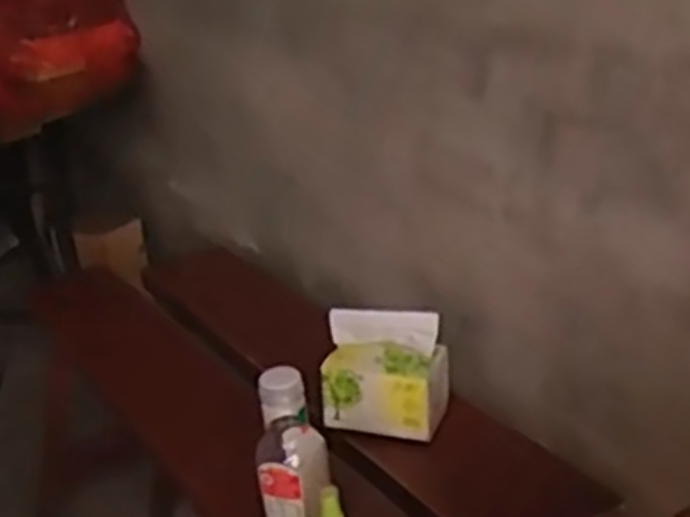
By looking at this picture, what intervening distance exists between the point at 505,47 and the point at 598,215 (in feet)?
0.742

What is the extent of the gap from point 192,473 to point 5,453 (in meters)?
0.356

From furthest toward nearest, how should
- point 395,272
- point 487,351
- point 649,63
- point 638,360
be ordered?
point 395,272
point 487,351
point 638,360
point 649,63

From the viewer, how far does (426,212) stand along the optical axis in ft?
4.496

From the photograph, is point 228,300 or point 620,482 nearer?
point 620,482

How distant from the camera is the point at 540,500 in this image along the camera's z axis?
3.278ft

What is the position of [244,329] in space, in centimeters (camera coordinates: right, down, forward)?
(-17.1, 12.1, 159.3)

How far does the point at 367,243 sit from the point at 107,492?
61.6 centimetres

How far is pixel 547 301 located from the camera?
118.8 cm

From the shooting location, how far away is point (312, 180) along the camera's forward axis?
1572 millimetres

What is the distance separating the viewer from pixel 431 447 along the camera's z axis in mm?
1083

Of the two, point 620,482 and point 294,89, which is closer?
point 620,482

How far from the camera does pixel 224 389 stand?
63.92 inches

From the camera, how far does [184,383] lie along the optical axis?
61.91 inches

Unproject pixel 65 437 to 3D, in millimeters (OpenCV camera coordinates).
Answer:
(-445, 285, 1475)

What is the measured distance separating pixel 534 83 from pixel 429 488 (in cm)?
48.0

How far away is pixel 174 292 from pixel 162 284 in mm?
27

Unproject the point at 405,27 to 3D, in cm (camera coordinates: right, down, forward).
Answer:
(8.3, -31.6, 128.2)

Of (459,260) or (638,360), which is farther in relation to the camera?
(459,260)

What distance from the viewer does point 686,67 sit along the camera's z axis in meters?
0.921

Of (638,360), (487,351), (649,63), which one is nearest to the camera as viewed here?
(649,63)

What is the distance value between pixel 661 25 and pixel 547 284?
36.4 cm

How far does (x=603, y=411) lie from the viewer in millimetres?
1155
